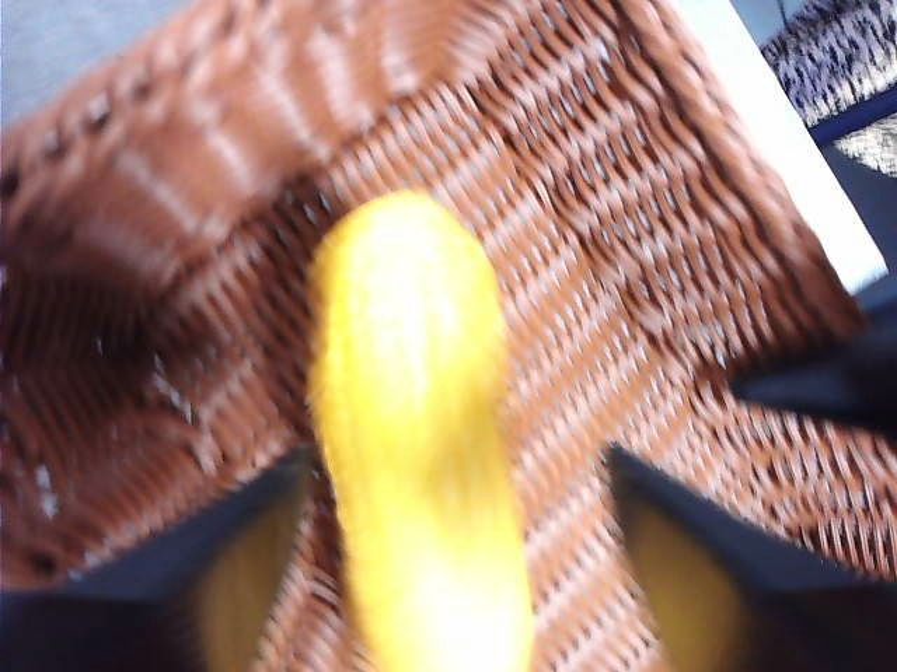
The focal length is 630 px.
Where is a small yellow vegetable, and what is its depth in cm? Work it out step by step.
Position in the image: (414, 422)
Opposite edges: (319, 445), (500, 427)
Apparent size = sqrt((500 - 319)^2 + (445 - 427)^2) = 182 px
True size ≈ 5.4 cm
Depth = focal length * true size / apparent size = 630 * 5.4 / 182 = 18.7 cm
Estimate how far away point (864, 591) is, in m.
0.081
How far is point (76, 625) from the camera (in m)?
0.081
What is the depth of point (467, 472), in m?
0.183
